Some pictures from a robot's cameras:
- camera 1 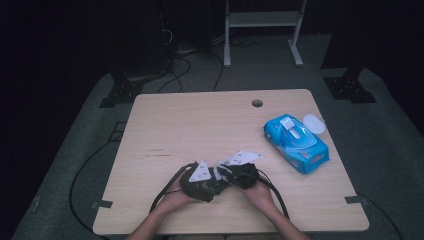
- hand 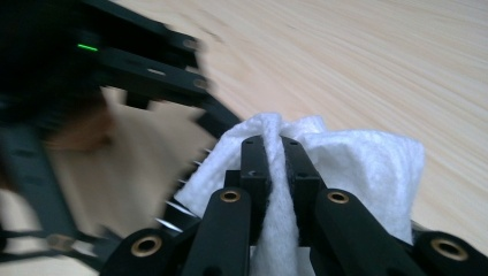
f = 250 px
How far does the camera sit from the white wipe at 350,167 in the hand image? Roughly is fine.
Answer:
It's roughly 99mm from the lens.
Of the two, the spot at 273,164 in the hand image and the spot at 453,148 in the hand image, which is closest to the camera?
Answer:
Looks like the spot at 273,164 in the hand image.
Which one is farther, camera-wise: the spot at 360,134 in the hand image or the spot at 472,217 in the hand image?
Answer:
The spot at 472,217 in the hand image, by depth.
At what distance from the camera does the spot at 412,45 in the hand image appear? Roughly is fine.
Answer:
Roughly 258mm.
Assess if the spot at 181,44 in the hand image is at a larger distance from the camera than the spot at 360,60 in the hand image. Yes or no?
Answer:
No.
